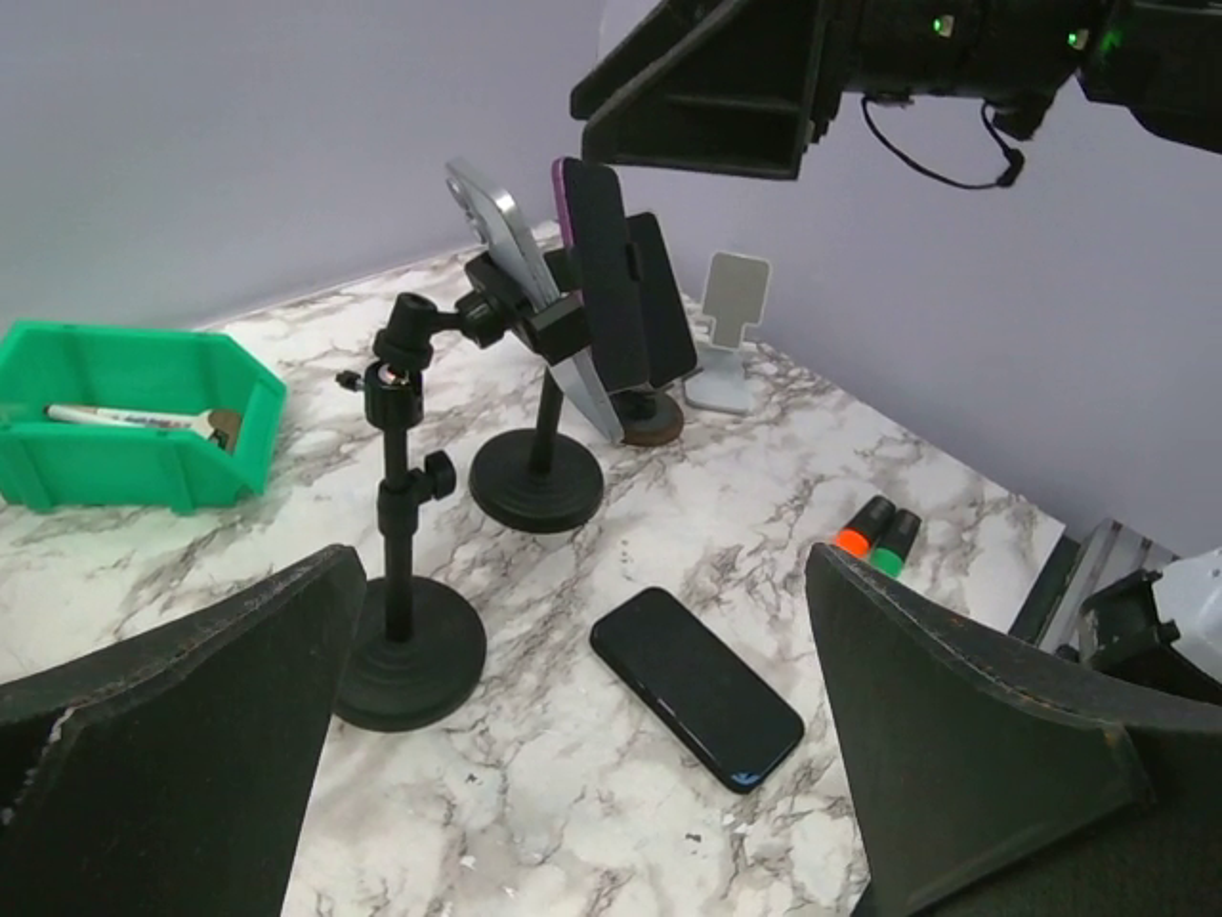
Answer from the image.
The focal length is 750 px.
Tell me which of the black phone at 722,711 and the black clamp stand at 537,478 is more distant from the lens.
black clamp stand
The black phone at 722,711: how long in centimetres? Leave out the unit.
14.7
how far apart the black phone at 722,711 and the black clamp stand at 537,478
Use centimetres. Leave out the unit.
23.6
